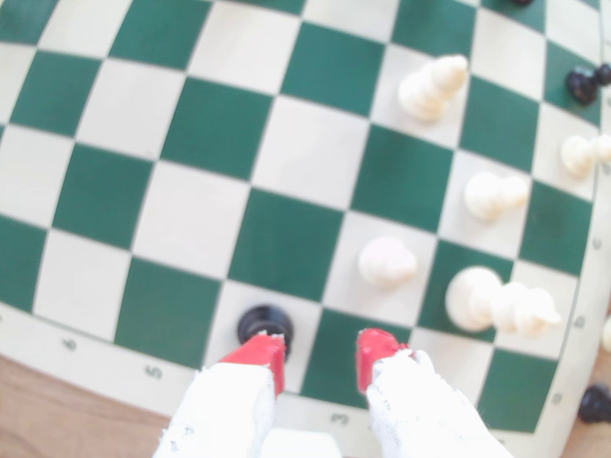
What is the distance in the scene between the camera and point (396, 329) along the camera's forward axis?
0.20 meters

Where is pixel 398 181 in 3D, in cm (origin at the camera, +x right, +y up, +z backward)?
(3.5, 1.8, -19.8)

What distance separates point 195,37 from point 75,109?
57mm

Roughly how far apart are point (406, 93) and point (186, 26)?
0.09 meters

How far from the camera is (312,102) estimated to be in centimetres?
19.6

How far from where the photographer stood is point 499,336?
199mm

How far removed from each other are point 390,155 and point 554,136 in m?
0.08

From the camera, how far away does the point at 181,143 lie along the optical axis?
19.2 centimetres

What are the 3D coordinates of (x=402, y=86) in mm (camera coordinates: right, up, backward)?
(38, 56, -195)

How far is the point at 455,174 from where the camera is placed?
0.20 meters

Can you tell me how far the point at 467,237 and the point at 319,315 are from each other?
66mm

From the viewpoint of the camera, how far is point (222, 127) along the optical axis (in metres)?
0.19

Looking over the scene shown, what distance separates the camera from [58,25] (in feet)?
0.61

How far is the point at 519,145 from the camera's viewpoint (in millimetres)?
202

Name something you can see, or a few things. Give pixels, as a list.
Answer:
- rook (263, 323)
